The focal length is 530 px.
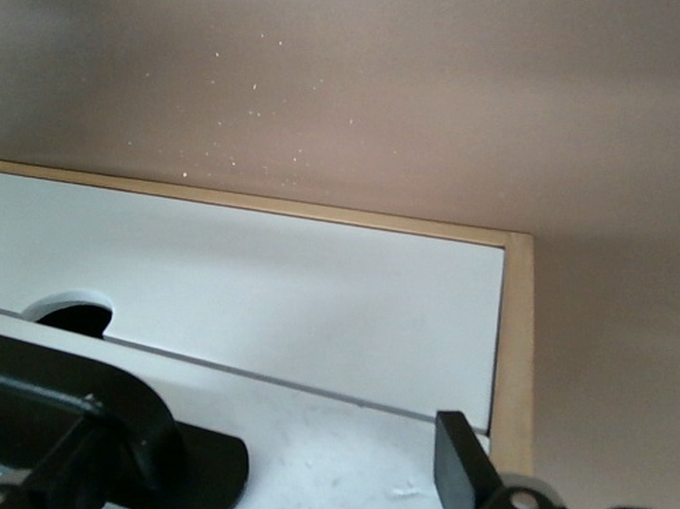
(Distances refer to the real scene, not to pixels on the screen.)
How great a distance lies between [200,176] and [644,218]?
8.09 inches

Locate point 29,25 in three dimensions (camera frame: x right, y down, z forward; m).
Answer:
(-0.153, -0.113, 0.249)

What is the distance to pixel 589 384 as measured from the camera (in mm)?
279

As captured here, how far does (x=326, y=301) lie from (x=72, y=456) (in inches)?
3.99

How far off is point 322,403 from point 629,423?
7.98 inches

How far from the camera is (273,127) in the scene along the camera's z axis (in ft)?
0.80

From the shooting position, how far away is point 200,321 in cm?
19.2

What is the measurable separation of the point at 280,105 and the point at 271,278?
0.265 ft

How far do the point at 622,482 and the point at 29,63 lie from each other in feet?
1.30

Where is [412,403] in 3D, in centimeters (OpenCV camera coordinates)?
(2.2, 4.5, 16.4)

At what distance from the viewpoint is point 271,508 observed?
13.8 centimetres

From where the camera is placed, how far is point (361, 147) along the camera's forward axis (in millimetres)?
238

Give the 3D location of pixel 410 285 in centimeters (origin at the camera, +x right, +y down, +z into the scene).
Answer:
(2.7, 1.2, 20.9)

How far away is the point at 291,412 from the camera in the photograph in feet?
0.53

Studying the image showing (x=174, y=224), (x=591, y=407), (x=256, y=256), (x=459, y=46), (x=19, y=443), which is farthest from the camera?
(x=591, y=407)

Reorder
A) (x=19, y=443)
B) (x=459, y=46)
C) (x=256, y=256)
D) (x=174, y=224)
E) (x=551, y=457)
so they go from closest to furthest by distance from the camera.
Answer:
(x=19, y=443) < (x=459, y=46) < (x=256, y=256) < (x=174, y=224) < (x=551, y=457)

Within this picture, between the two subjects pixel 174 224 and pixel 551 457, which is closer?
pixel 174 224

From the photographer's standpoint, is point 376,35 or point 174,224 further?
point 174,224

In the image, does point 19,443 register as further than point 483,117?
No

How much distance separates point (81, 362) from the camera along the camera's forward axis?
0.14 meters

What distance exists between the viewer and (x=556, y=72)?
7.76 inches

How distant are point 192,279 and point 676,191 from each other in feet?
0.64

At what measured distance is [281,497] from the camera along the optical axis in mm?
140
